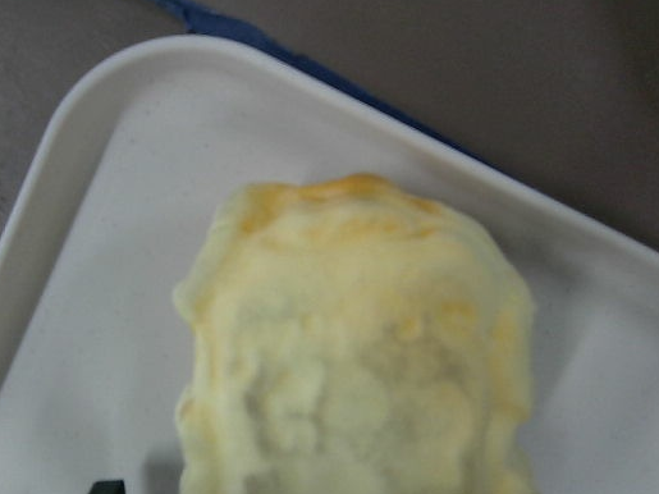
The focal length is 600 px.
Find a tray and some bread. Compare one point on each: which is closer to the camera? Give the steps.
Tray: pixel (68, 371), depth ~ 14.6 cm
Bread: pixel (352, 408), depth ~ 10.2 cm
Comparison: 10.2 < 14.6
Answer: bread
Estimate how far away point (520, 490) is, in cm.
10.7
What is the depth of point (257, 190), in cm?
11.7
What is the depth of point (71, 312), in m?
0.14
